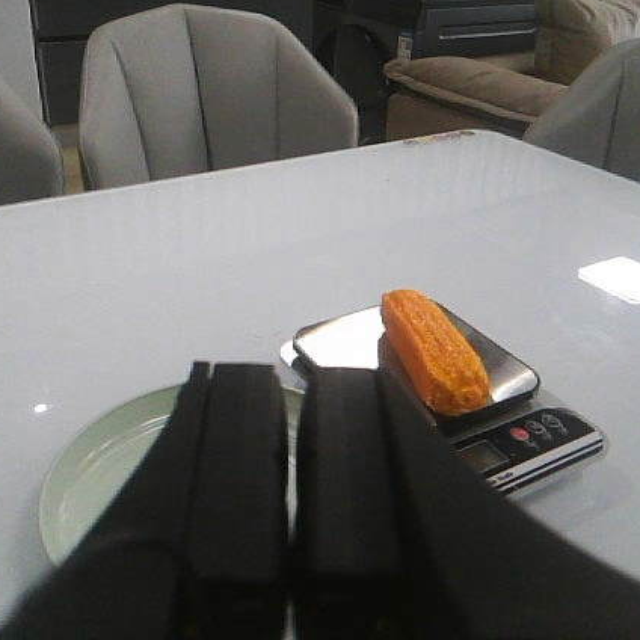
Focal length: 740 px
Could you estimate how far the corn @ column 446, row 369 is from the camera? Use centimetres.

Approximately 46.5 centimetres

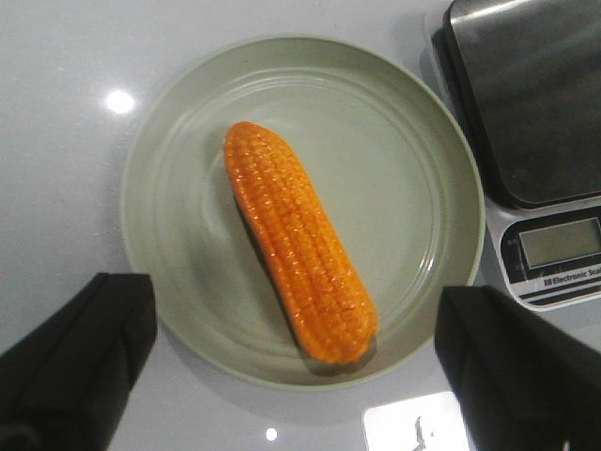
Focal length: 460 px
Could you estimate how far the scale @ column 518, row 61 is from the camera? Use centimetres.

Approximately 28.3 centimetres

